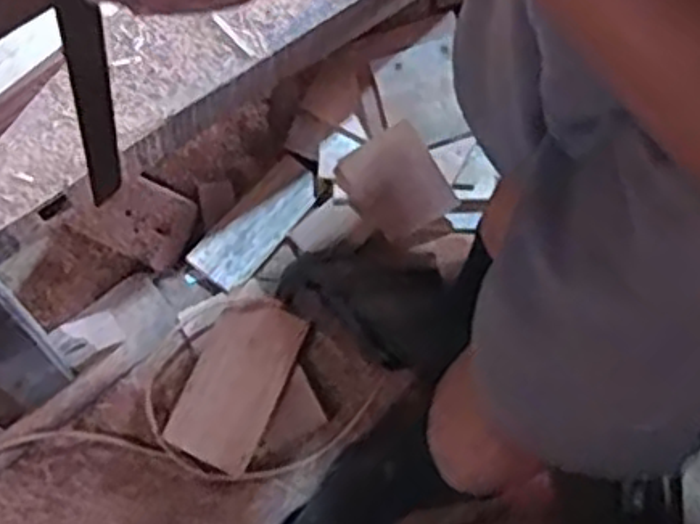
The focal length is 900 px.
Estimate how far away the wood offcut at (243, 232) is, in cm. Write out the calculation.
Opposite edges: (312, 171), (201, 281)
Real size ≈ 20.5 cm
Size in the image = √((312 - 201)² + (281 - 171)²) = 156 px
Depth = focal length · real size / size in the image = 900 · 20.5 / 156 = 118.3 cm
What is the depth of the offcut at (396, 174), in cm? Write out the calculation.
Opposite edges: (369, 138), (425, 227)
Real size ≈ 14.1 cm
Size in the image = √((425 - 369)² + (227 - 138)²) = 105 px
Depth = focal length · real size / size in the image = 900 · 14.1 / 105 = 120.9 cm
